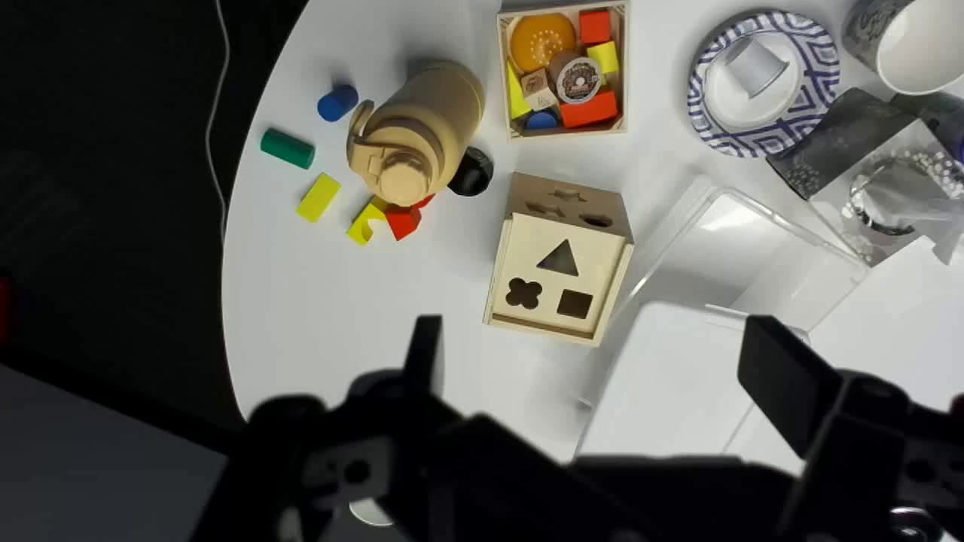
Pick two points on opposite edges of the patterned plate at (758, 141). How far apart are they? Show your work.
True span ≈ 14.8 cm
Edges: (706, 48), (819, 120)
Span in the image = √((819 − 706)² + (120 − 48)²) = 134 px
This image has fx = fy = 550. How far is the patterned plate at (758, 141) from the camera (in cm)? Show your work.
Depth = focal length × true span ÷ span in the image = 550 × 14.8 ÷ 134 = 60.7 cm
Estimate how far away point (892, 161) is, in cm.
51.4
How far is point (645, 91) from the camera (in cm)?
63.1
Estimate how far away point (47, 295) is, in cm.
186.8
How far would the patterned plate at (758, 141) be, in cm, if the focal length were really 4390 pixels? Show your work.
Depth = focal length × true span ÷ span in the image = 4390 × 14.8 ÷ 134 = 484.9 cm
